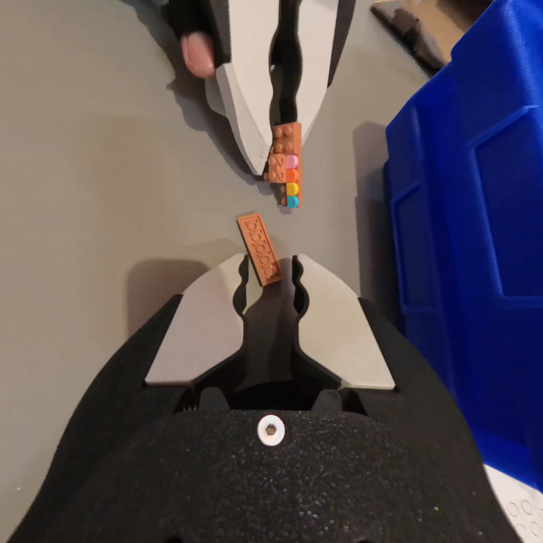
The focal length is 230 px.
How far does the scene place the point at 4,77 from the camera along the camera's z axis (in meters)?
0.138

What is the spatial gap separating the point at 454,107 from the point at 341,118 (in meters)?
0.094

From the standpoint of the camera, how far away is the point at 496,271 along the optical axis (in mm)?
94

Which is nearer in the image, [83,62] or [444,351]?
[444,351]

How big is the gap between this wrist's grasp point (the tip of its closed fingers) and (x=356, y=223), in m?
0.082

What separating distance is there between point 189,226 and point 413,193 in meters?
0.144

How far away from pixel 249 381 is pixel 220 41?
0.173 meters

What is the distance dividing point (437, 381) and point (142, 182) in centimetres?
17.7

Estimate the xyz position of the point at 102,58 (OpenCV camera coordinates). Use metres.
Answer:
(-0.117, -0.147, 0.157)

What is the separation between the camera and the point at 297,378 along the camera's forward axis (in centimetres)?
7.7

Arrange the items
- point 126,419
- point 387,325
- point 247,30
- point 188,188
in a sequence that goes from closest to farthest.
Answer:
1. point 126,419
2. point 387,325
3. point 247,30
4. point 188,188

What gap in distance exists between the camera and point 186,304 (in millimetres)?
89

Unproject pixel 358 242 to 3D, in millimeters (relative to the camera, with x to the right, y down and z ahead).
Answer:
(68, -22, 177)

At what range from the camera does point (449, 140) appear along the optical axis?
12.7 centimetres

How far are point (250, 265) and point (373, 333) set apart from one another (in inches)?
3.61

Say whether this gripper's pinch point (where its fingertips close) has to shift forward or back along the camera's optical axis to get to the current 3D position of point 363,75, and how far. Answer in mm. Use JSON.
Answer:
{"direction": "forward", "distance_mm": 77}

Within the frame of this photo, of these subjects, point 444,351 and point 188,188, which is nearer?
point 444,351

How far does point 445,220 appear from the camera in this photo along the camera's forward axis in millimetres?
126

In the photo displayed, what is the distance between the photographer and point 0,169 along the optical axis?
0.418ft

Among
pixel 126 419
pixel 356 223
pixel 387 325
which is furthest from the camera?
pixel 356 223

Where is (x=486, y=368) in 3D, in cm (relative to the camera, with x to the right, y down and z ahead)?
(9.4, 4.2, 9.9)

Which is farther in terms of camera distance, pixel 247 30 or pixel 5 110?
pixel 5 110

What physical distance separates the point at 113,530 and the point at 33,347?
0.397ft

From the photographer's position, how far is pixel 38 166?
0.435 feet

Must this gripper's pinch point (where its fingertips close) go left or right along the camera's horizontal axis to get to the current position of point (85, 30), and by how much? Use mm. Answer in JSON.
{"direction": "left", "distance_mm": 129}

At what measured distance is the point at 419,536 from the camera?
3.8 centimetres

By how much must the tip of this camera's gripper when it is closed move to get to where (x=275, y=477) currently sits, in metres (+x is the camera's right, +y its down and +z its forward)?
(0.001, 0.048, -0.101)
